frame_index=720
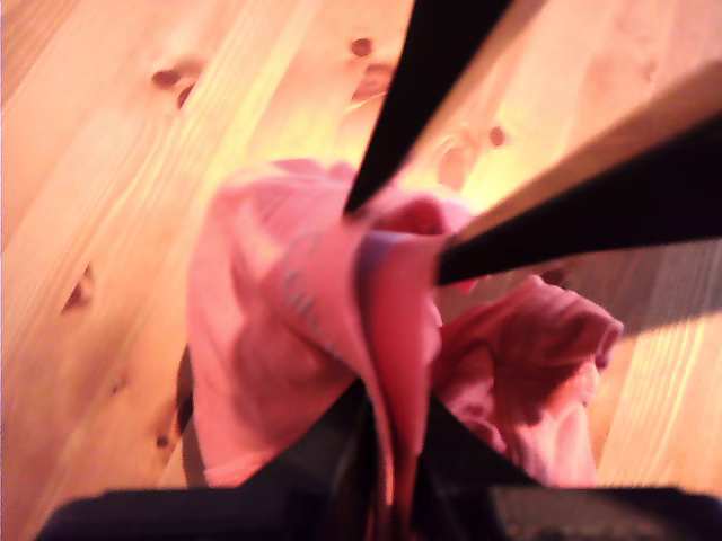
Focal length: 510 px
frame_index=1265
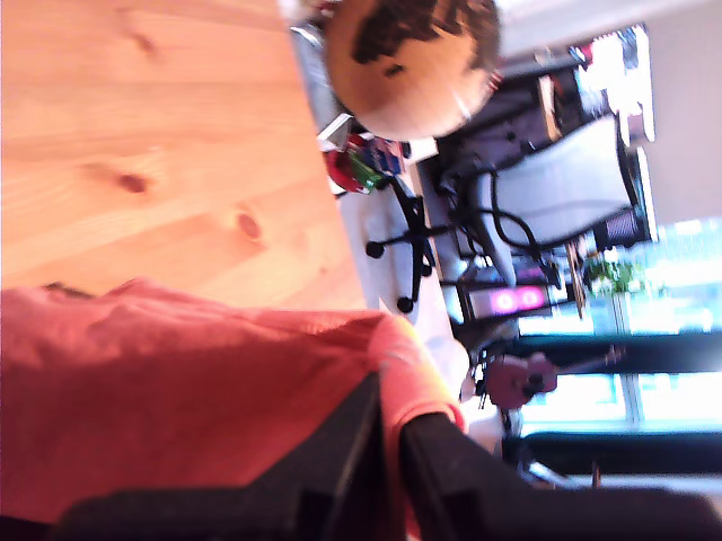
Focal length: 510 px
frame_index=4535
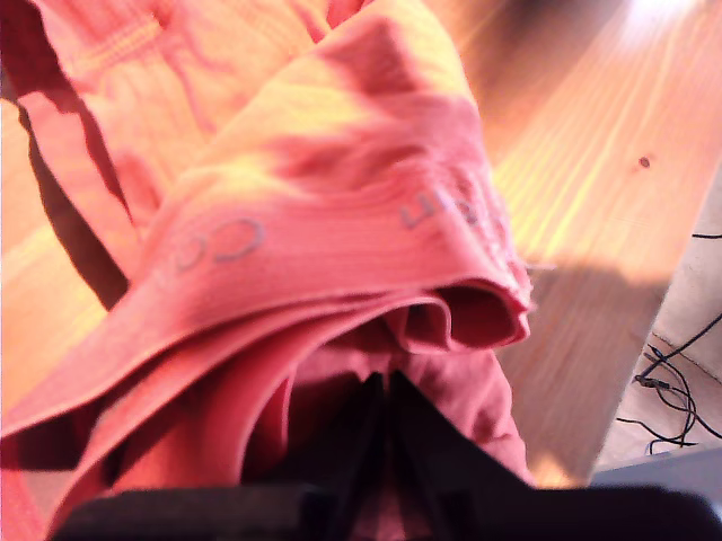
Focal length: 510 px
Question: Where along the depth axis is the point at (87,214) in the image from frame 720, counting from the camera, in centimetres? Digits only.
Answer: 30.4

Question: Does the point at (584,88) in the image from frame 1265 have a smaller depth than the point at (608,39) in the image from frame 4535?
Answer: nope

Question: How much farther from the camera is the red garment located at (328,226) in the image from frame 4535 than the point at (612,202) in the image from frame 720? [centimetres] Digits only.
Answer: 2.7

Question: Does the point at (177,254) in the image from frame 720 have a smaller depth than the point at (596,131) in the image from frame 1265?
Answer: yep

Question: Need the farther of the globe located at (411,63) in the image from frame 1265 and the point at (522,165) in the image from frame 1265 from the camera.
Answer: point at (522,165) in the image from frame 1265

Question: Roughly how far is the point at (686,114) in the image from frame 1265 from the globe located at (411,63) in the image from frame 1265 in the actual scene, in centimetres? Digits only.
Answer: 296.8

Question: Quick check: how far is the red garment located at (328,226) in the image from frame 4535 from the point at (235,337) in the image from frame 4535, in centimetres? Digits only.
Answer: 3.0

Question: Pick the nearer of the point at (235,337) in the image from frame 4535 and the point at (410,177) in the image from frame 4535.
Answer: point at (235,337) in the image from frame 4535

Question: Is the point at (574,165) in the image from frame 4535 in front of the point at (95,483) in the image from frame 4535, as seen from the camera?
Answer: nope

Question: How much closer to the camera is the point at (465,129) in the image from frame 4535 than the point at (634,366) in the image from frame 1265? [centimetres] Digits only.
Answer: 325.6

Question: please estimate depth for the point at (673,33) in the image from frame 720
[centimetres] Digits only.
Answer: 37.9

